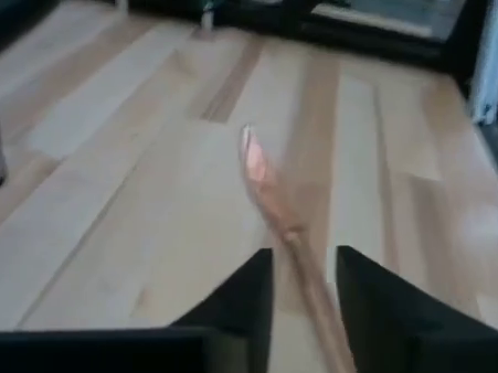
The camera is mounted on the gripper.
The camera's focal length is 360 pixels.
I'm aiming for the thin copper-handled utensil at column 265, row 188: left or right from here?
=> left
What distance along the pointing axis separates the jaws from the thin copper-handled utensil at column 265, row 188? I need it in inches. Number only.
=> 5.4
